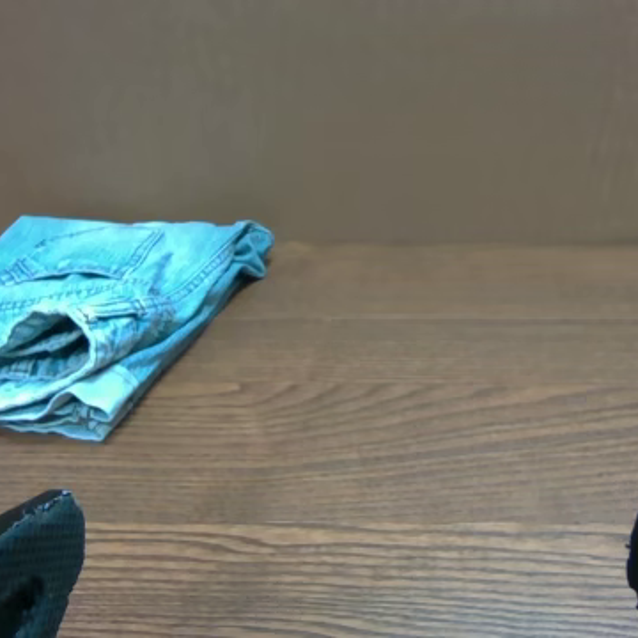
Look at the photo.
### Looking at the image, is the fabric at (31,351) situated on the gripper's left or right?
left

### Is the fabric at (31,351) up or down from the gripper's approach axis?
down

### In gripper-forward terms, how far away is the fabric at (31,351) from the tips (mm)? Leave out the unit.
245

